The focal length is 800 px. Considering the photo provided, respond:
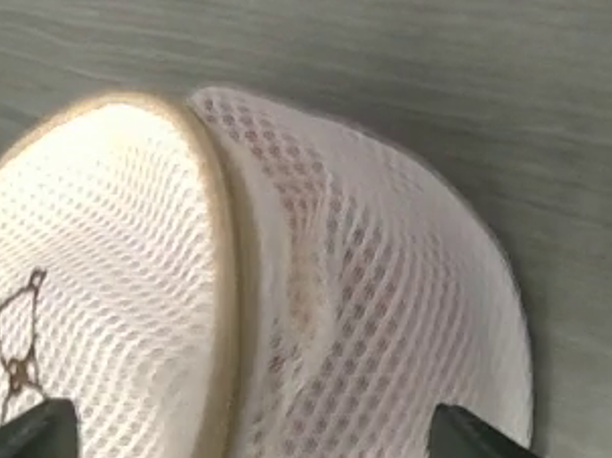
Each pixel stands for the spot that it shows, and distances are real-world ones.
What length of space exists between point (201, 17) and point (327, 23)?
6.0 centimetres

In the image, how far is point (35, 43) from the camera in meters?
0.38

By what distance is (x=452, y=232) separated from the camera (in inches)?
8.26

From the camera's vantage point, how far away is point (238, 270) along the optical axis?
0.16 m

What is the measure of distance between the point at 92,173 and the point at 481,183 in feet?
0.36

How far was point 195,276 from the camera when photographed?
165mm

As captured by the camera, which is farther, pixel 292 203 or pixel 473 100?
pixel 473 100

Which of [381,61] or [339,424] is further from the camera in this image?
[381,61]

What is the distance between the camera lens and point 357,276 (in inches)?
7.01

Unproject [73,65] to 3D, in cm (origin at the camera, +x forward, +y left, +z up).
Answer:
(35.9, 10.4, 7.2)

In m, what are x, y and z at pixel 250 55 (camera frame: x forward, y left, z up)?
(0.289, 0.020, 0.061)

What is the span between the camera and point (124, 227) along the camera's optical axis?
0.605 feet

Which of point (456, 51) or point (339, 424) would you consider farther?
point (456, 51)

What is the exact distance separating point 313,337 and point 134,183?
5.6 cm

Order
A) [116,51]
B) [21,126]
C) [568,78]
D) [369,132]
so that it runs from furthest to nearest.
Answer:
1. [21,126]
2. [116,51]
3. [369,132]
4. [568,78]

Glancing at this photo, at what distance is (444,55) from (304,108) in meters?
0.06

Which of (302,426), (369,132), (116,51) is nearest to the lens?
(302,426)

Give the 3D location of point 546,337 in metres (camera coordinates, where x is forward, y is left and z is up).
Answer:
(0.225, -0.068, -0.031)

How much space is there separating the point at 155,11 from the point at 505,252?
6.79 inches

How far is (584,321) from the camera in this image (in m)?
0.22

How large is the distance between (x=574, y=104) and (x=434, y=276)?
2.49 inches

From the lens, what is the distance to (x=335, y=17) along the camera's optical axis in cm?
26.3

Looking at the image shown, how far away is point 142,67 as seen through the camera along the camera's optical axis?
32.8 centimetres
